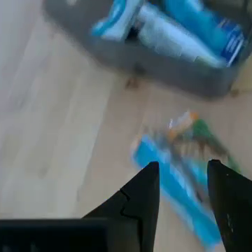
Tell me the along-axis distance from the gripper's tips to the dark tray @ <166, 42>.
16.9 centimetres
